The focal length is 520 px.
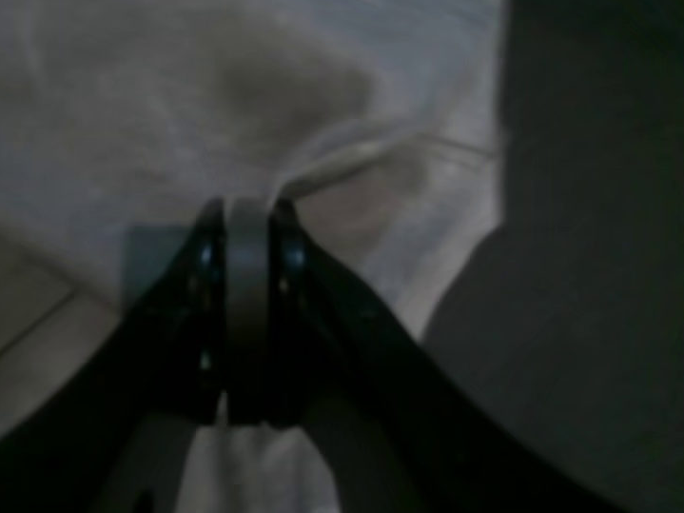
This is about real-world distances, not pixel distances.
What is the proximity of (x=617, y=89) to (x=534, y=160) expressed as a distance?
31 mm

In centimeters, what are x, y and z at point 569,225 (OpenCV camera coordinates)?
(6.9, -0.9, 17.5)

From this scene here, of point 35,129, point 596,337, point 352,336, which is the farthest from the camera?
point 596,337

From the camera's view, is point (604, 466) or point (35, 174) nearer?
point (35, 174)

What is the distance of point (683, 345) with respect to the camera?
7.60 inches

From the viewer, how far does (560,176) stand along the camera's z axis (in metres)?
0.172

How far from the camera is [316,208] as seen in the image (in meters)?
0.141

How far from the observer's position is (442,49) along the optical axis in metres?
0.149

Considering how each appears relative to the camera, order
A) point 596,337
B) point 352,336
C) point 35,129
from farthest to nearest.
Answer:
point 596,337 → point 35,129 → point 352,336

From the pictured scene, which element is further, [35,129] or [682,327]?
[682,327]

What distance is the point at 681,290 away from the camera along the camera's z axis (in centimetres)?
18.8

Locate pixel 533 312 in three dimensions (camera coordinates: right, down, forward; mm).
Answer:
(59, 18, 177)

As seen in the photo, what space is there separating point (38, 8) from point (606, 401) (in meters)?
0.213

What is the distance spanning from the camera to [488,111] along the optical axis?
0.162 metres

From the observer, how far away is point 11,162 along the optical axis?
5.23 inches

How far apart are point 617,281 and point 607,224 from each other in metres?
0.019

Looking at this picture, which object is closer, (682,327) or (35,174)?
(35,174)

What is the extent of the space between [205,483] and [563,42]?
17.3cm

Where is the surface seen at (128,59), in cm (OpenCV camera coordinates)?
(-5.7, -5.3, 13.5)

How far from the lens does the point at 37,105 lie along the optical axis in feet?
0.437

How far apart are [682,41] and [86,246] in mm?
184

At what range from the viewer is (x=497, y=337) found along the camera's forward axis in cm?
17.6
